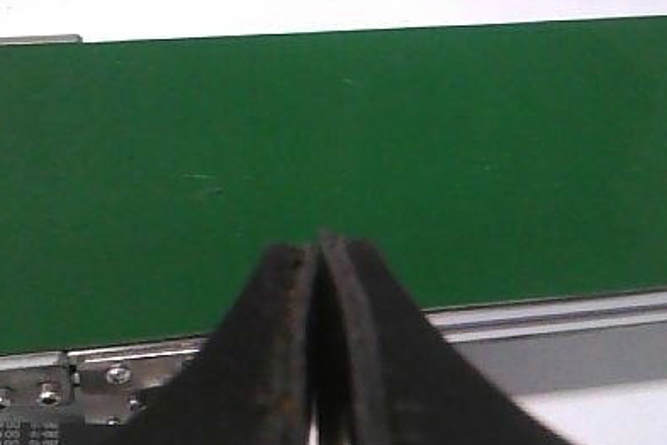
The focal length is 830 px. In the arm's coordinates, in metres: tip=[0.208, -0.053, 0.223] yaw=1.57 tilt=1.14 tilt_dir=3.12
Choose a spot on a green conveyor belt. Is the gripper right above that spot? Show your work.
Green conveyor belt: pixel (67, 194)
Where the gripper would land: below the picture
Error right in the picture ≈ -0.079 m
Error up in the picture ≈ 0.140 m
Picture right, in the arm's axes = (cos(yaw), sin(yaw)) = (cos(1.57), sin(1.57)) = (0.001, 1.000)
Picture up, in the arm's axes = (-sin(yaw), cos(yaw)) = (-1.000, 0.001)
Move = error right × picture right + error up × picture up = -0.079 × (0.001, 1.000) + 0.140 × (-1.000, 0.001) = (-0.140, -0.079) m
New position = tip + move = (0.208, -0.053) + (-0.140, -0.079) = (0.068, -0.132) m
Distance to move = √((-0.140)² + (-0.079)²) = 0.161 m
Lined up (within 0.02 m)? 0.161 ≥ 0.02, so no
